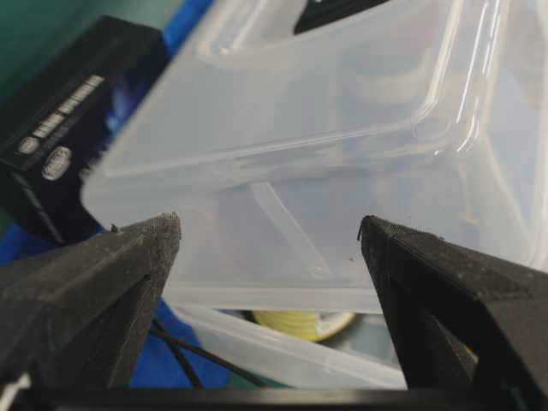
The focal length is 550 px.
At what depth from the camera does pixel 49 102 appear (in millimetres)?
293

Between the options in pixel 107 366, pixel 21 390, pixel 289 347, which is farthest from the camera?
pixel 289 347

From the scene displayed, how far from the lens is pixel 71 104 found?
0.293m

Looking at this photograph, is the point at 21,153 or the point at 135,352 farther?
the point at 21,153

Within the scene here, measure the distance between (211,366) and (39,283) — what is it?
0.244 meters

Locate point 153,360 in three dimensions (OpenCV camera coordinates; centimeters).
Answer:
(-6.8, 9.7, 33.5)

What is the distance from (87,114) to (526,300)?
25.6cm

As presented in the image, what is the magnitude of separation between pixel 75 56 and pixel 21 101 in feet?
0.142

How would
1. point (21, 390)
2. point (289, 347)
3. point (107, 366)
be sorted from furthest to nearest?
point (289, 347) > point (107, 366) > point (21, 390)

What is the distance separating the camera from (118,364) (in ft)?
0.409

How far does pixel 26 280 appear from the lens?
0.099m

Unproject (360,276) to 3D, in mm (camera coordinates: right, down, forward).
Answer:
(52, 40, 293)

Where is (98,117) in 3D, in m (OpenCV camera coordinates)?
(-0.093, -0.047, 0.305)

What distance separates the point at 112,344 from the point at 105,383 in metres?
0.010

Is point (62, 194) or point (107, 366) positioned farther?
point (62, 194)

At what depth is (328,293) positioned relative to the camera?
289mm

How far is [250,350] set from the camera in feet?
0.911

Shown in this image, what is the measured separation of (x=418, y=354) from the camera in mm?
126

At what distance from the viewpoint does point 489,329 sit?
8.8 centimetres

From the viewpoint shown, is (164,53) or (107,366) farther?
(164,53)

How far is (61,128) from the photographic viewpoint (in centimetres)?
28.4

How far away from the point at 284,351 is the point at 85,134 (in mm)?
159
